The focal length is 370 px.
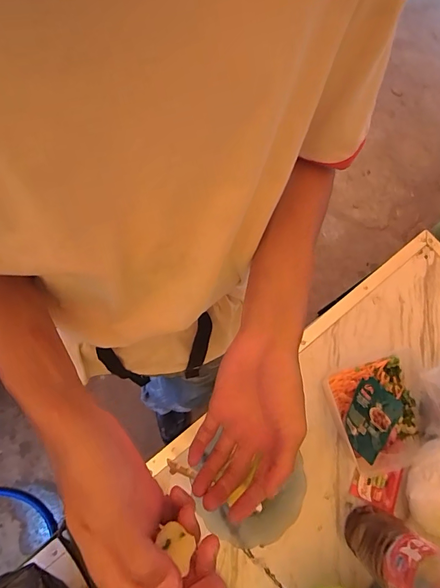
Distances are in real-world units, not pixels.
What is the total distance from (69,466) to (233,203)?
220mm

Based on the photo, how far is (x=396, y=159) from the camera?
1.692 meters

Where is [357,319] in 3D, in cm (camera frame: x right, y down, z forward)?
(27.1, 4.9, 72.7)

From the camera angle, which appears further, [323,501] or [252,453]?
[323,501]

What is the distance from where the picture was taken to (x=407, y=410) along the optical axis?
665 mm

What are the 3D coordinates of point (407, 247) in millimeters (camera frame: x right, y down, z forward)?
(399, -100, 775)

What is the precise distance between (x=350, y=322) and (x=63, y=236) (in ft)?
1.980

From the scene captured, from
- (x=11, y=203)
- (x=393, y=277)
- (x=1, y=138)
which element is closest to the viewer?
(x=1, y=138)

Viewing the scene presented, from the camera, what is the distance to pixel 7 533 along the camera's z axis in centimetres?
126.2

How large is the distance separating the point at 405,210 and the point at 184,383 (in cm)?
130.1

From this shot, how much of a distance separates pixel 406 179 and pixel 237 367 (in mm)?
1681

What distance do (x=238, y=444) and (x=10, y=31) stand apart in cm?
33.8

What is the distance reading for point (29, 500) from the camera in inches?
49.72

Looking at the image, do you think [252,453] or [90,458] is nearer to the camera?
[90,458]

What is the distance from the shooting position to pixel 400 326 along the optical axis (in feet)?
2.372

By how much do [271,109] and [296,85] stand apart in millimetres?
22

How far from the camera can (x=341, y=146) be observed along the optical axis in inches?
13.49

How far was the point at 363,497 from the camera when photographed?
640 mm

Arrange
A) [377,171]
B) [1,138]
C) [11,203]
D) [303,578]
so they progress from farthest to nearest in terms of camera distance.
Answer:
[377,171], [303,578], [11,203], [1,138]

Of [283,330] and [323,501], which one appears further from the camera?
[323,501]

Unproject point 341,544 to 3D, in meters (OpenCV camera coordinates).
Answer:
(0.198, 0.406, 0.622)

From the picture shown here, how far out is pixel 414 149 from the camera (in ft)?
5.451

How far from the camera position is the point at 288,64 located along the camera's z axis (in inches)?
8.61
